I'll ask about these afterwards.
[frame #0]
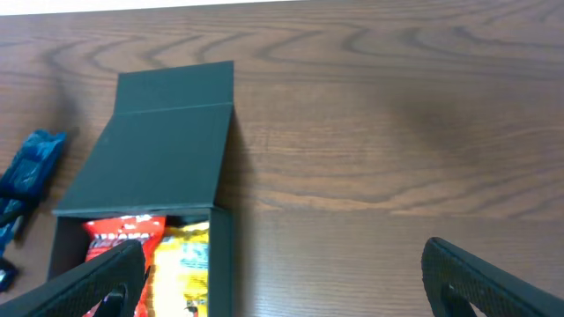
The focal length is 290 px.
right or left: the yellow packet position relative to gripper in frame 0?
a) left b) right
a
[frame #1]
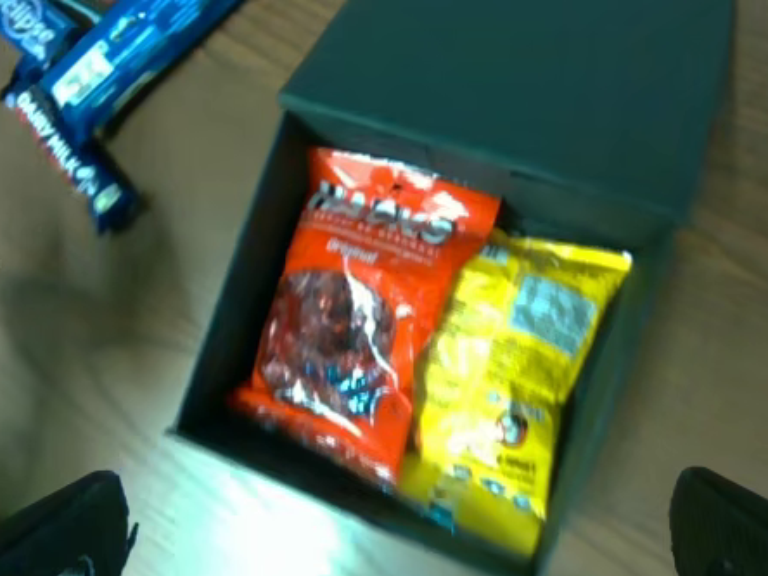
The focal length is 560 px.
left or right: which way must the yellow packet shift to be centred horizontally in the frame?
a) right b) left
b
